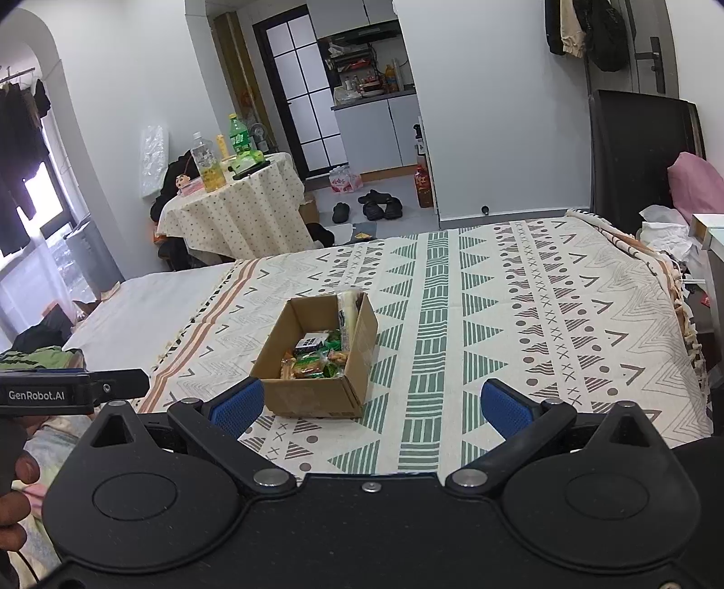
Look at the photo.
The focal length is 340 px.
**Depth to point [374, 203], please.
[A] 2.20 meters
[B] 3.51 meters
[C] 0.86 meters
[D] 1.38 meters**
[A] 2.20 meters

**Relative to the camera, is point [306, 127] nearer than point [309, 201]?
[A] No
[B] Yes**
[A] No

**Is point [190, 181] nearer to the point the photo was taken from than point [626, 323]?
[A] Yes
[B] No**
[B] No

**Check the photo: how much farther is point [349, 267] than point [554, 393]?
[A] 0.21 meters
[B] 0.46 meters
[C] 0.10 meters**
[B] 0.46 meters

